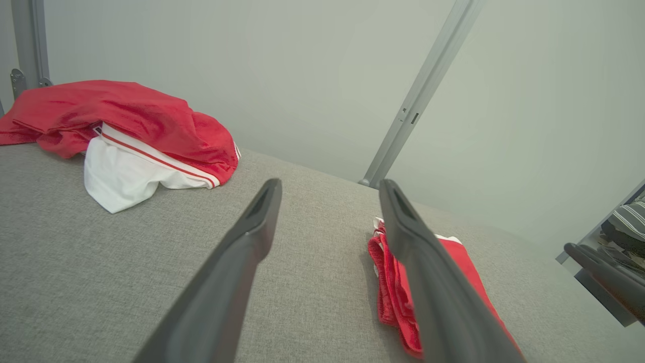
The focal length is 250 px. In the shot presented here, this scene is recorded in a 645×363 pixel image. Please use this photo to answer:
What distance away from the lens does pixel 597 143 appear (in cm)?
80.2

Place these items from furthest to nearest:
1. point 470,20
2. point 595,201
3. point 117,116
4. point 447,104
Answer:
point 595,201 → point 447,104 → point 470,20 → point 117,116

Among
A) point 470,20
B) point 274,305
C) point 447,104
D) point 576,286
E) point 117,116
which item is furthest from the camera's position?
point 447,104

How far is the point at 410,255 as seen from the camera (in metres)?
0.076

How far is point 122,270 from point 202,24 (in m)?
0.616

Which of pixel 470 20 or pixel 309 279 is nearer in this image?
pixel 309 279

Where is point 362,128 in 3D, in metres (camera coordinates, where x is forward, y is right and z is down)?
(0.745, 0.123, -0.136)

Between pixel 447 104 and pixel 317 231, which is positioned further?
pixel 447 104

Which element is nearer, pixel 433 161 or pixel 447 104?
pixel 447 104

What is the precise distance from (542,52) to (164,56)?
103.0 cm

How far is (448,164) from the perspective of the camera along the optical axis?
32.21 inches

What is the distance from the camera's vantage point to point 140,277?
0.659ft

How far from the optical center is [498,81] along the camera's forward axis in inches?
27.35

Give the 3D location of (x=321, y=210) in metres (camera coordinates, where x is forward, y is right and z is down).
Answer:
(0.363, 0.000, 0.055)

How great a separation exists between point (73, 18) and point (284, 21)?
532mm

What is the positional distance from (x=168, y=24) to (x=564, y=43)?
105.9cm

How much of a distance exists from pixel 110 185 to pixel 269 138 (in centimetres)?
51.3

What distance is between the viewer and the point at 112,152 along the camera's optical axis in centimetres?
27.8

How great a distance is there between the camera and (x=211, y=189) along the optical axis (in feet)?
1.042

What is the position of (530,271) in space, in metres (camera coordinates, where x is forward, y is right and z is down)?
(0.445, 0.392, 0.186)

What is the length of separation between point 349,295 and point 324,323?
0.142 ft

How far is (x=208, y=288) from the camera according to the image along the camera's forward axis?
0.193 ft

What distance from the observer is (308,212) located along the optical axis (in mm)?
347
